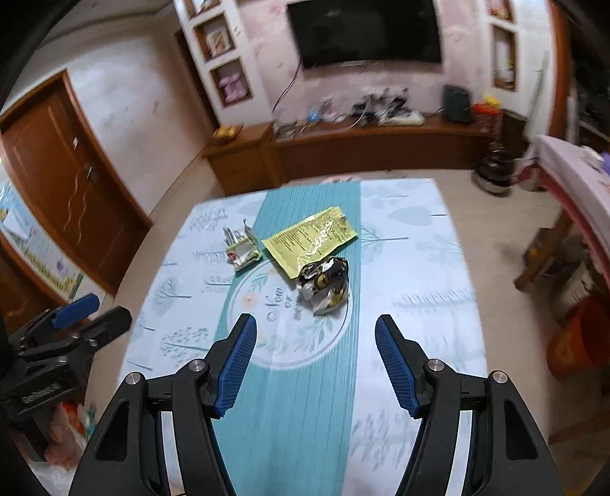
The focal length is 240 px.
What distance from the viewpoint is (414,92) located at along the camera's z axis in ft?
5.550

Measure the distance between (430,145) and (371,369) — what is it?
76.04 inches

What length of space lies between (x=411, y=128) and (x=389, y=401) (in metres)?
1.894

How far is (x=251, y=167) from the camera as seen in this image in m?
1.777

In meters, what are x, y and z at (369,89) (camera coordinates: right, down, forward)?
(0.519, -1.573, 1.736)

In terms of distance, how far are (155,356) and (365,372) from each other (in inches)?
16.96

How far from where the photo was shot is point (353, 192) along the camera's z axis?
58.2 centimetres

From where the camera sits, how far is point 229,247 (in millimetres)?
504

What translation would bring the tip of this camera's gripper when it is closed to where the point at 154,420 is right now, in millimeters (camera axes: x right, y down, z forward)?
(-60, 23, -73)

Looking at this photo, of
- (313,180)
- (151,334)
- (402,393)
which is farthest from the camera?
(313,180)

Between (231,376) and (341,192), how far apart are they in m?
0.562

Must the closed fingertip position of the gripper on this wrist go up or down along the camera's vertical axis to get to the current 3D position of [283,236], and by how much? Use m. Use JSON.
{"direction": "up", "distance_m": 0.083}

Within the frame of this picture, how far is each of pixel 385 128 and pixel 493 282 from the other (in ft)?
4.474

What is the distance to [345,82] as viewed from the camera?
1706 mm

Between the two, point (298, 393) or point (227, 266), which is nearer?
point (298, 393)

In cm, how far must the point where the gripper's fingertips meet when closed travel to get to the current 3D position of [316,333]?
26.9

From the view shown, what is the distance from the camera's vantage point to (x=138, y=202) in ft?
6.845

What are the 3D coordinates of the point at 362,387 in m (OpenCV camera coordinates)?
(0.075, 0.196, 0.316)

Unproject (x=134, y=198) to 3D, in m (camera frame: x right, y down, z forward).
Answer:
(-1.911, -0.638, 1.918)

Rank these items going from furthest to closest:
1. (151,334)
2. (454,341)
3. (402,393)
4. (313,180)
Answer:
(313,180) → (151,334) → (454,341) → (402,393)

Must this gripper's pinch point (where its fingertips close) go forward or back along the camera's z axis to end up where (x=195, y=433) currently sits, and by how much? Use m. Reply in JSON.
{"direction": "back", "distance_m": 0.083}

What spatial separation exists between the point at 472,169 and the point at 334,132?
1.339 metres

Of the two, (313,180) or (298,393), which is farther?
(313,180)

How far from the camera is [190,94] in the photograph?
2509 millimetres

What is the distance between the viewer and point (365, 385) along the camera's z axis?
317mm

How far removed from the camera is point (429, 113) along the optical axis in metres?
1.729

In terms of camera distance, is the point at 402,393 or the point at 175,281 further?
the point at 175,281
